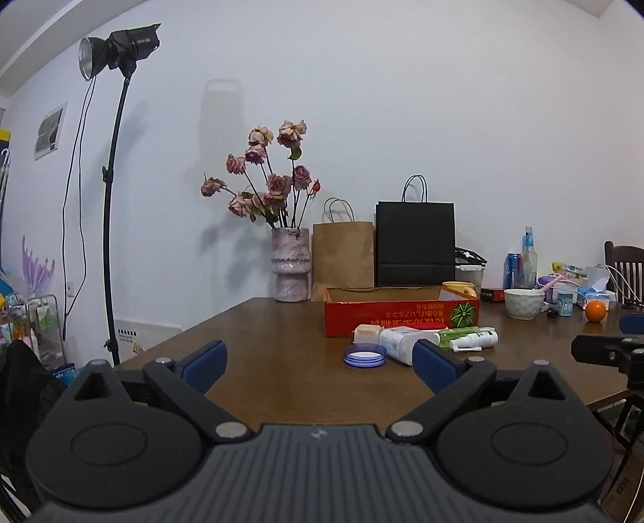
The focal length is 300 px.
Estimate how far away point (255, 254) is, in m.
1.079
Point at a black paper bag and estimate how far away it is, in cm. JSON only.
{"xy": [414, 233], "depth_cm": 89.9}
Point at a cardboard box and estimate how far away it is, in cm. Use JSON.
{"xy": [432, 307], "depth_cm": 56.3}
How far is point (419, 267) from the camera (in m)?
0.899
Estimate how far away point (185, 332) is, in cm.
56.9
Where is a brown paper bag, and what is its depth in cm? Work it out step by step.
Position in the image: (343, 246)
Endpoints: (312, 249), (373, 250)
Size in the image = √((373 - 312)² + (250 - 249)²) = 61 px
Real size ≈ 20.6 cm
Distance from the camera = focal length · real size / size in the image = 300 · 20.6 / 61 = 101.3 cm
